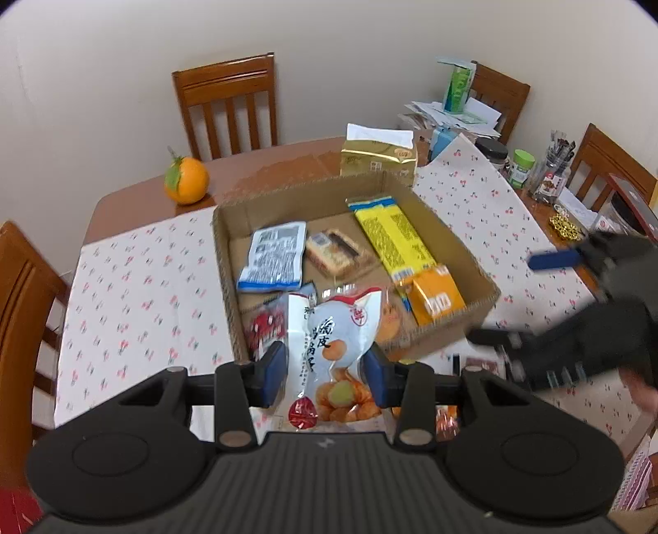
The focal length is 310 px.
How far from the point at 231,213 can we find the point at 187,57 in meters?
0.94

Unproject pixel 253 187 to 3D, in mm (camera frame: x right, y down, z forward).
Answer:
(-127, -156, 517)

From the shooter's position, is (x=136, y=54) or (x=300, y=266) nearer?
(x=300, y=266)

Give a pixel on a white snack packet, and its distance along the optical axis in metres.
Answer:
[333, 341], 0.143 metres

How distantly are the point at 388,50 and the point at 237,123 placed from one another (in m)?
0.74

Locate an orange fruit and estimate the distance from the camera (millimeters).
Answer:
(185, 181), 441 millimeters

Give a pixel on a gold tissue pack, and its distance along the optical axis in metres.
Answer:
(378, 160), 0.486 metres

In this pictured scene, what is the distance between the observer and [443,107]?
3.677ft

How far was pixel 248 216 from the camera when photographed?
0.39 metres

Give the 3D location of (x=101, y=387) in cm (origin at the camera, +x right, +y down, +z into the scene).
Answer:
(-25.9, 13.0, 26.7)

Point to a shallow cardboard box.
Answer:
[230,263]

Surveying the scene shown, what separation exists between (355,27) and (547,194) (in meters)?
1.02

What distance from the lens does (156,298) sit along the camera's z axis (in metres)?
0.35

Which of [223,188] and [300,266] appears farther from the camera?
[223,188]

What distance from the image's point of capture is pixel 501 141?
3.811 feet

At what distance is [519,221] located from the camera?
1.506 feet

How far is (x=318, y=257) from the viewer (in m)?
0.35

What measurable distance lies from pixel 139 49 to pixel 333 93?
2.734 feet

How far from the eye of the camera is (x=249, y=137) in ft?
3.71

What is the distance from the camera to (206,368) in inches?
11.66

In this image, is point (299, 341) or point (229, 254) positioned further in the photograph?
point (229, 254)
